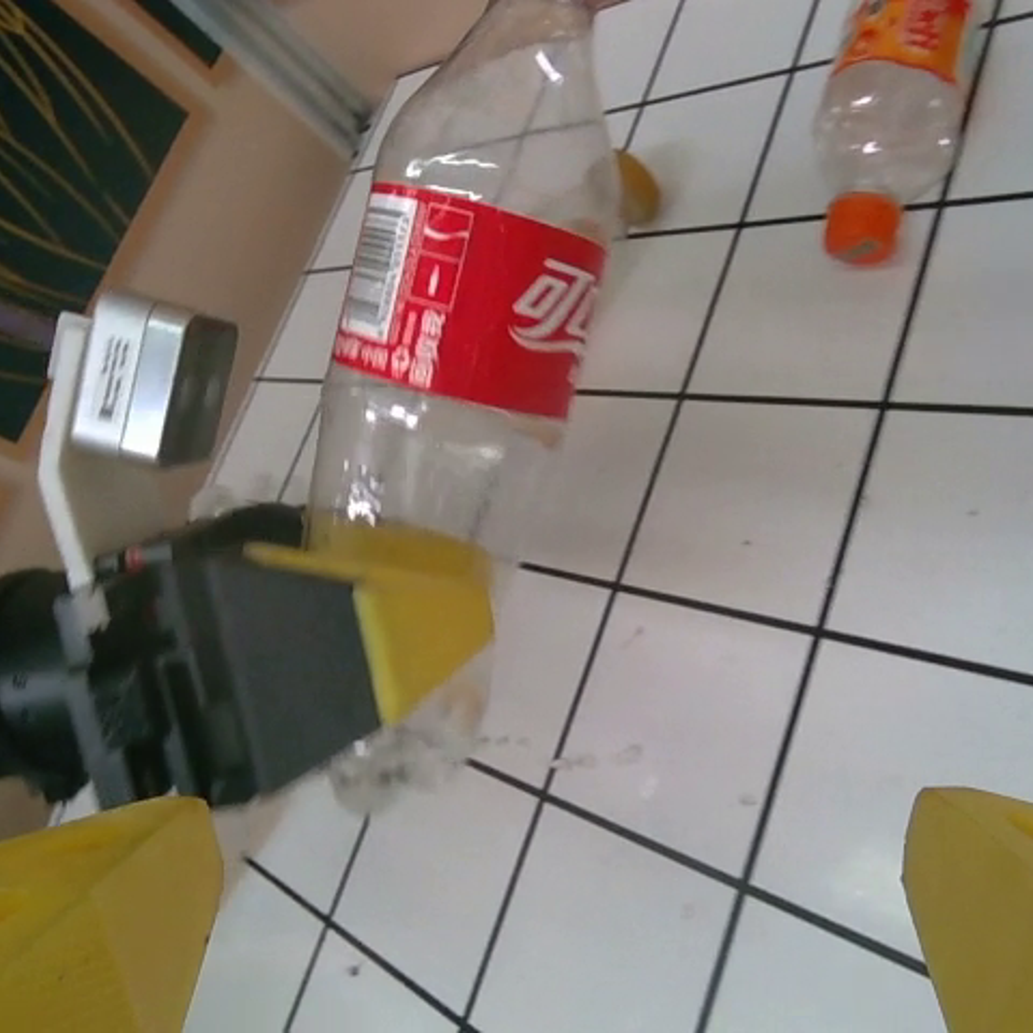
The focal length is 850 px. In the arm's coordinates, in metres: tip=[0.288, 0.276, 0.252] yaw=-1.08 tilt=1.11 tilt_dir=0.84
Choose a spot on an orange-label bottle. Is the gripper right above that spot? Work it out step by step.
Orange-label bottle: at (917, 33)
Going straight down, the gripper lands at: (1005, 955)
Offset right in the picture ≈ 0.068 m, after correcting for the viewing angle (in raw pixels, the point is left of the landing spot)
Offset up in the picture ≈ 0.338 m
Picture right, in the arm's axes = (cos(yaw), sin(yaw)) = (cos(-1.08), sin(-1.08)) = (0.471, -0.882)
Picture up, in the arm's axes = (-sin(yaw), cos(yaw)) = (0.882, 0.471)
Move = offset right · picture right + offset up · picture up = 0.068 · (0.471, -0.882) + 0.338 · (0.882, 0.471) = (0.330, 0.099) m
Target = tip + move = (0.288, 0.276) + (0.330, 0.099) = (0.618, 0.375) m
Distance to move = √(0.330² + 0.099²) = 0.345 m
Lined up (within 0.02 m)? 0.345 ≥ 0.02, so no
